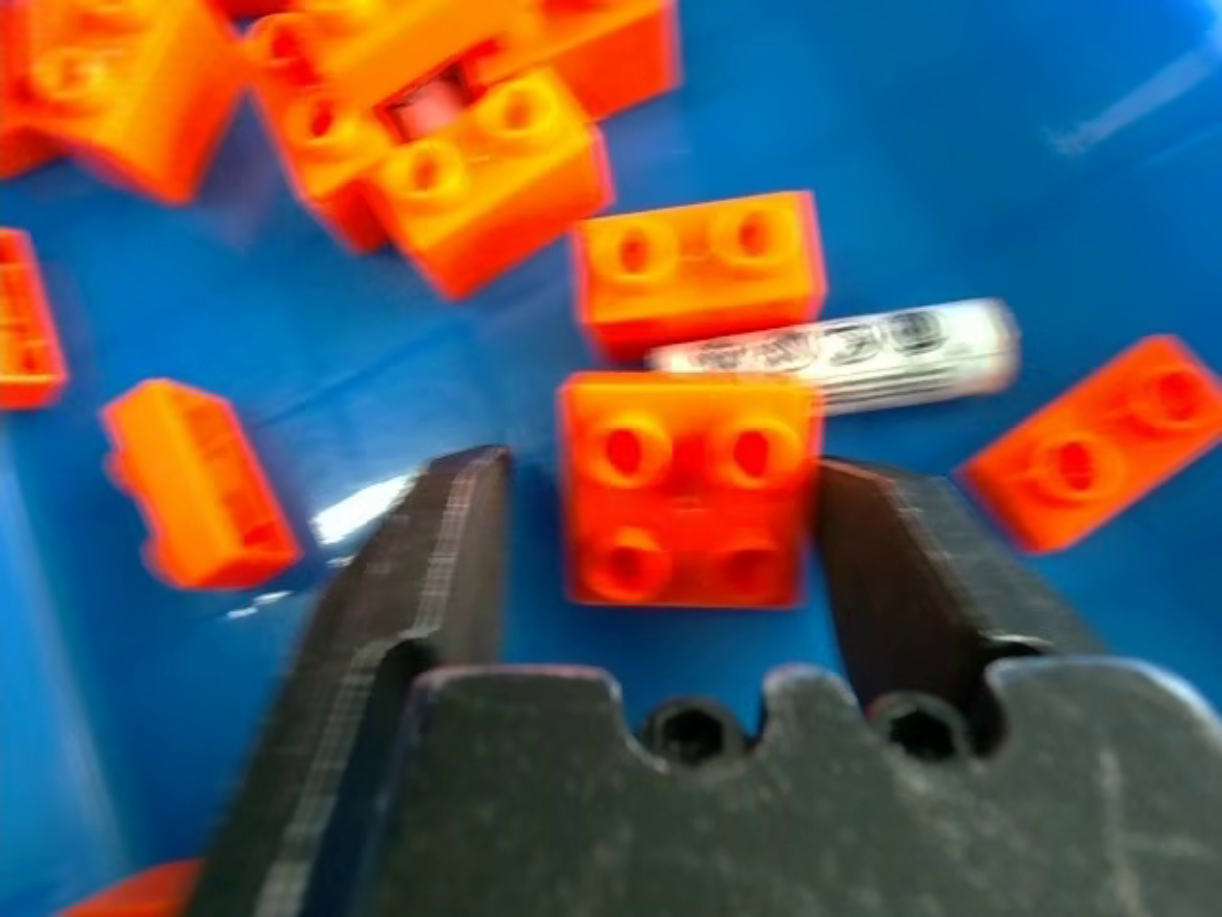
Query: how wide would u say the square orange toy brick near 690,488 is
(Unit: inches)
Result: about 1.3 in
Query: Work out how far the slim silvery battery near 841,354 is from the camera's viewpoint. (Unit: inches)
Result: about 4.0 in
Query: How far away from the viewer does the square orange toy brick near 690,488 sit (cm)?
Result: about 9.6 cm
